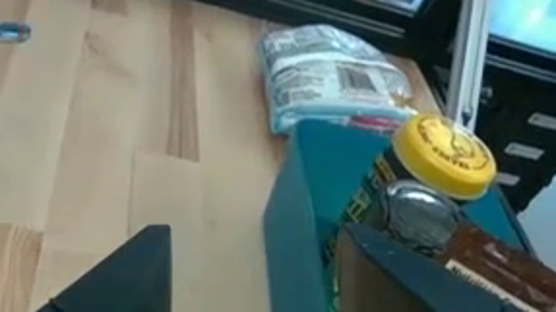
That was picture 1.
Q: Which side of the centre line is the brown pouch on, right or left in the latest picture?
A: Right.
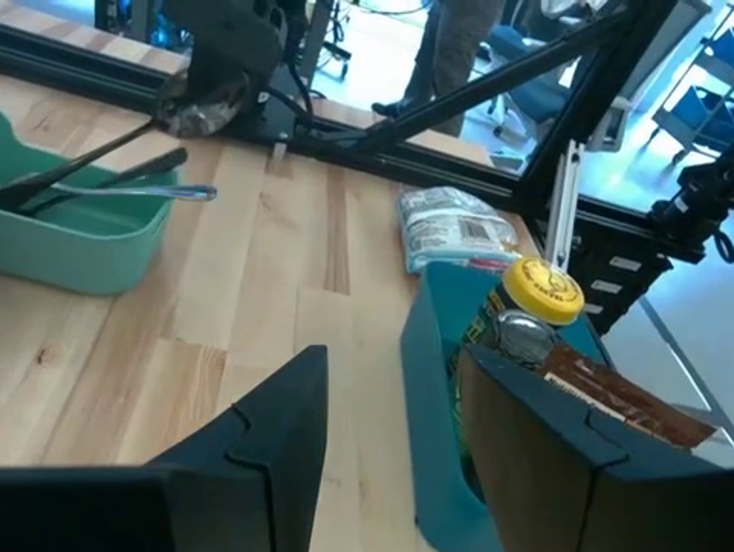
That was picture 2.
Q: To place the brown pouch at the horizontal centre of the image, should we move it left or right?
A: Left.
